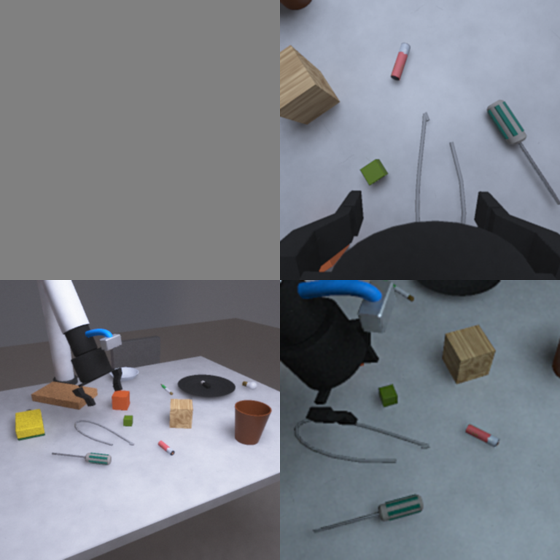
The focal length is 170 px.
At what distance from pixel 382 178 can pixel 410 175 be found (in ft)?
0.126

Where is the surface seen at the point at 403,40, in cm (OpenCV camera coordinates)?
(-2.5, -14.7, 24.8)

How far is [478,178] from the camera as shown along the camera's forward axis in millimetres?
226

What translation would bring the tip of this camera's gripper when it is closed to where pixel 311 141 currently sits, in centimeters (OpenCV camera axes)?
(-15.7, -4.8, 10.5)

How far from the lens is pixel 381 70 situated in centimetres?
24.3

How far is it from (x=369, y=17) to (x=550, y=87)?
0.911 feet

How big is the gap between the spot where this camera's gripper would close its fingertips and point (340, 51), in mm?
250

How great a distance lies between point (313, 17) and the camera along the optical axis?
252 mm

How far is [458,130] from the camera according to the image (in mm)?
233

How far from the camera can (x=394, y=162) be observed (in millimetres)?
228

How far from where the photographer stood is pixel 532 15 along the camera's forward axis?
0.251 metres

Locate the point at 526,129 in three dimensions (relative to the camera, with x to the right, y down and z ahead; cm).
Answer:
(14.0, -1.4, 23.4)

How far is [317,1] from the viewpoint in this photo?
0.255 meters

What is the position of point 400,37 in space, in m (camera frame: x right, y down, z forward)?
(-0.029, -0.152, 0.248)

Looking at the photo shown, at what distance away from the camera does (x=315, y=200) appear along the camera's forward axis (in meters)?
0.222

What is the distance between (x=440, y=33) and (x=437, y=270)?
28.1 cm

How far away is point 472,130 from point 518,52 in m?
0.128

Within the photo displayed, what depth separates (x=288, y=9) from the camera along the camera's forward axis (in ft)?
0.833

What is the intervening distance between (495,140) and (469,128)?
37mm

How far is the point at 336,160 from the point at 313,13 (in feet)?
0.776
